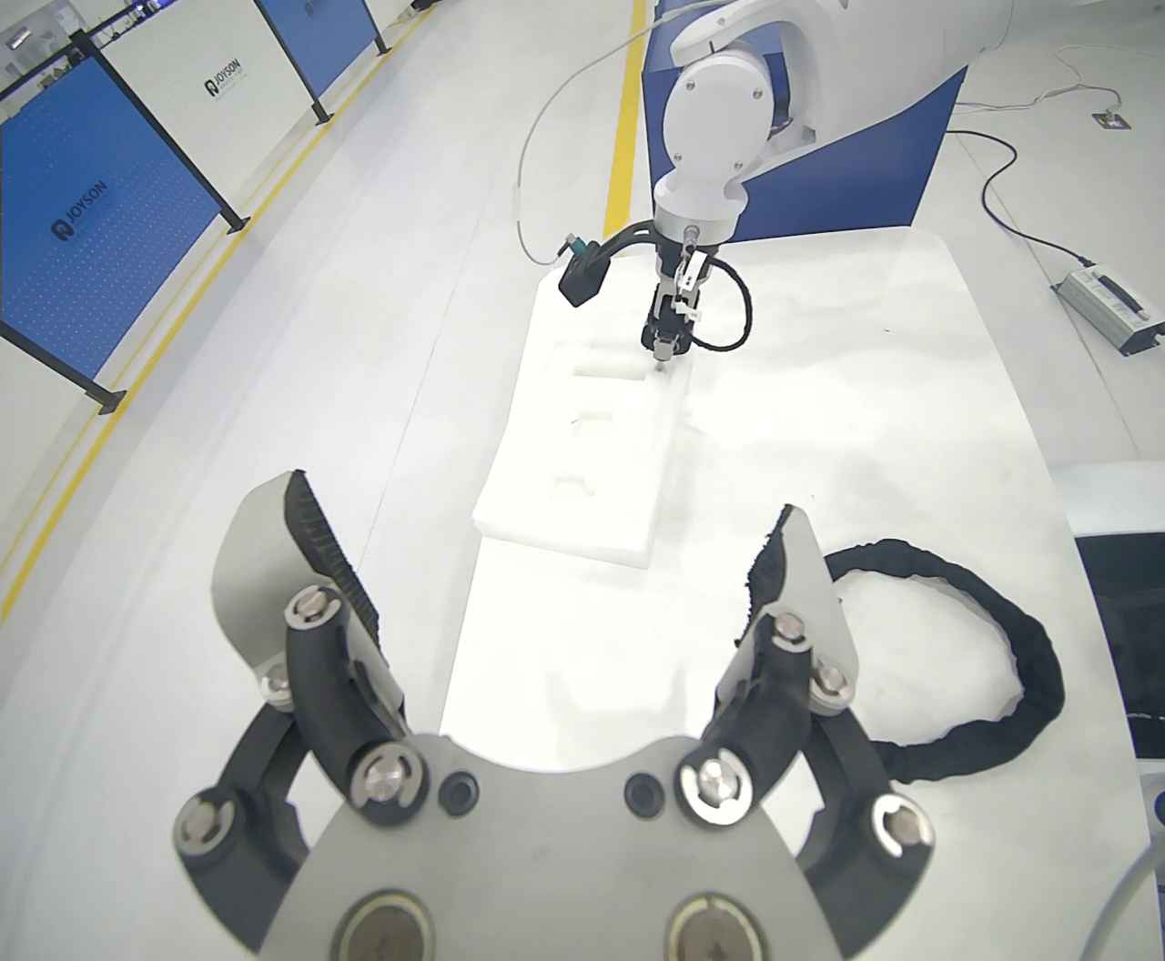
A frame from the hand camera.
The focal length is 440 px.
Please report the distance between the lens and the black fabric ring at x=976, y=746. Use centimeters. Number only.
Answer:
30.9
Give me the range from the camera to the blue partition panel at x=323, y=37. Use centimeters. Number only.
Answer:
333.2
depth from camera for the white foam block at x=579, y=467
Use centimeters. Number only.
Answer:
50.3
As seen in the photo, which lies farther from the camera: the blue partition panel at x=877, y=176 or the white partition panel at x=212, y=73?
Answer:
white partition panel
